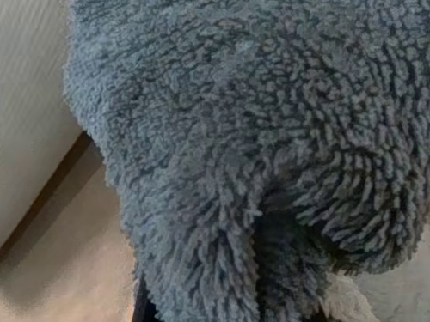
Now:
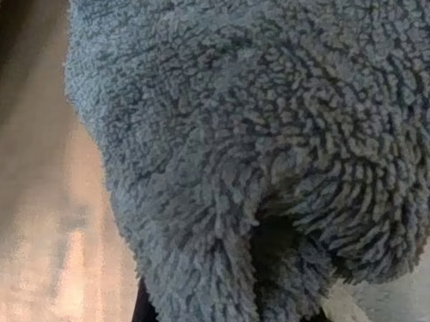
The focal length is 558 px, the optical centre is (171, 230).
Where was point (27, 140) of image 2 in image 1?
[108, 212]
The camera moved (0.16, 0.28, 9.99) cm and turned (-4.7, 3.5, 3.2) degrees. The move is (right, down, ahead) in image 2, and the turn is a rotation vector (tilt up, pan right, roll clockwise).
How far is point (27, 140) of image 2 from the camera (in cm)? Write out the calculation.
In image 1: (108, 212)
Lens distortion: small
Corrected for the turn = (108, 212) rotated by (4.7, -3.5, -3.2) degrees = (71, 170)
Shift in x = 71 - 27 = 44 px
Pixels from centre = 71 - 171 = -100 px
Depth = (focal length * move right - pixels from centre * move ahead) / shift = (558 * 0.16 - (-100) * 9.99) / 44 = (89.28 - (-999)) / 44 = 1088.28 / 44 = 24.7 cm
